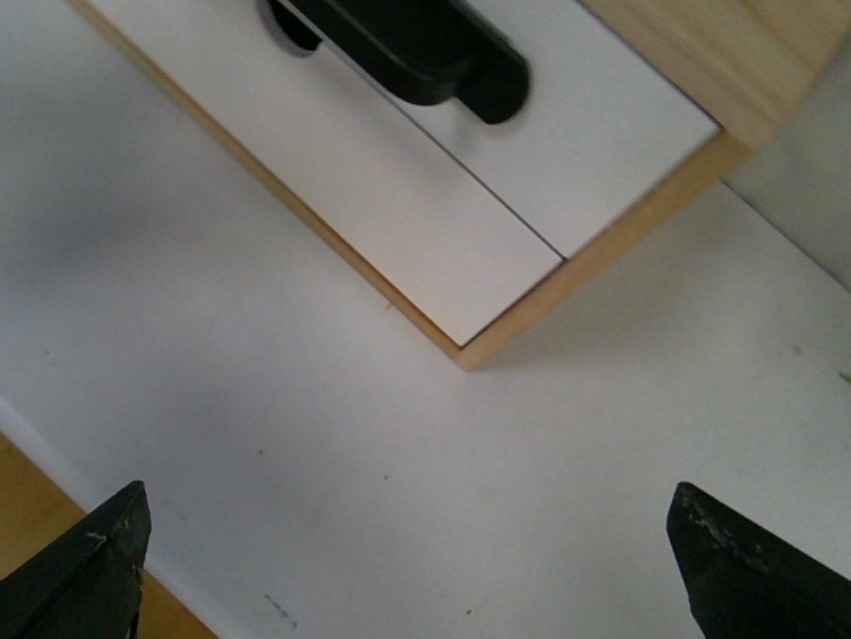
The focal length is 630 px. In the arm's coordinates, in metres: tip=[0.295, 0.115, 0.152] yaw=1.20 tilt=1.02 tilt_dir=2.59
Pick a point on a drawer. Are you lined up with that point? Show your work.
Drawer: pixel (598, 114)
Where the gripper would land, going straight down: (221, 611)
Offset right in the image ≈ 0.085 m
Offset up in the image ≈ 0.142 m
Image right, in the arm's axes = (cos(yaw), sin(yaw)) = (cos(1.20), sin(1.20)) = (0.362, 0.932)
Image up, in the arm's axes = (-sin(yaw), cos(yaw)) = (-0.932, 0.362)
Move = offset right × image right + offset up × image up = 0.085 × (0.362, 0.932) + 0.142 × (-0.932, 0.362) = (-0.102, 0.131) m
New position = tip + move = (0.295, 0.115) + (-0.102, 0.131) = (0.193, 0.246) m
Distance to move = √((-0.102)² + 0.131²) = 0.166 m
Lined up (within 0.02 m)? 0.166 ≥ 0.02, so no
